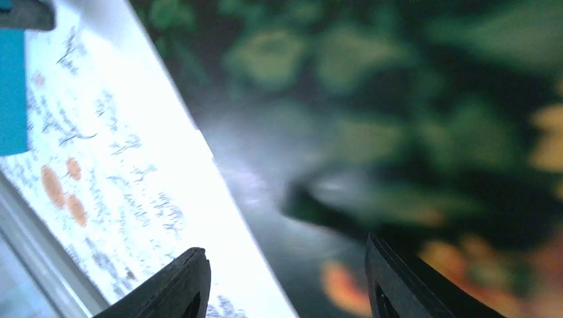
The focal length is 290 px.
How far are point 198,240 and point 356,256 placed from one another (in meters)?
0.09

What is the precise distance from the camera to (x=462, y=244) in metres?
0.08

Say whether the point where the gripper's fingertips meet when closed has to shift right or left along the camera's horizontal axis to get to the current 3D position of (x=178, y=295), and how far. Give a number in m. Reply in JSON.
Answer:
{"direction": "left", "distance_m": 0.027}

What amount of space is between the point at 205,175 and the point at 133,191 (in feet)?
0.22

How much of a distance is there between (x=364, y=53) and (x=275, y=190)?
5.9 centimetres

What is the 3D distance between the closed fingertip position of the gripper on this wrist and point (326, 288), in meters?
0.03

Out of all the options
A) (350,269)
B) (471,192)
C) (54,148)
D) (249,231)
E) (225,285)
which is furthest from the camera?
(54,148)

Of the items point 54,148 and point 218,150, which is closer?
point 218,150

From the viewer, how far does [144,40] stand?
0.431 feet

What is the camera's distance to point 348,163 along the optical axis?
0.308 feet

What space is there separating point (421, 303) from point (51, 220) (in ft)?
1.03

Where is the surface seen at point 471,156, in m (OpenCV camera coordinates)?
(0.050, -0.001, 0.075)

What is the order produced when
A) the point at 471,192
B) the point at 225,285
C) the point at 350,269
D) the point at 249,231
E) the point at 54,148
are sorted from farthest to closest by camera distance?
the point at 54,148 → the point at 225,285 → the point at 249,231 → the point at 350,269 → the point at 471,192

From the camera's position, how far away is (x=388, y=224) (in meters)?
0.09

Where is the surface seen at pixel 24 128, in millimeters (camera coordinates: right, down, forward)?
(-212, -27, 231)

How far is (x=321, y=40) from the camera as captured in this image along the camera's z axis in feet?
0.29

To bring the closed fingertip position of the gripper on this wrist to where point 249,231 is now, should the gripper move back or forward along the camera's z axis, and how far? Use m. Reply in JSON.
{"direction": "forward", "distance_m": 0.031}

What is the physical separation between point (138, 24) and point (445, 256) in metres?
0.15

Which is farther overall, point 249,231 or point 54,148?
point 54,148

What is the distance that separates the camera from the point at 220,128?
11.9 centimetres

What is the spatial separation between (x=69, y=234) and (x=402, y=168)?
0.916ft

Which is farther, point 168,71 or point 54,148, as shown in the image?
point 54,148

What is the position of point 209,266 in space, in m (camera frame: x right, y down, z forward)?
(-0.024, 0.035, 0.094)

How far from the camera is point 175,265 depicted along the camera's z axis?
0.243 ft

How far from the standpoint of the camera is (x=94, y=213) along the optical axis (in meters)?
0.21

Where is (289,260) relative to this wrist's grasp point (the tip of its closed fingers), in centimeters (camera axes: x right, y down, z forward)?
(0.1, 0.7, 2.3)

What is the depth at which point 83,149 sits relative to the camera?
19.1 cm
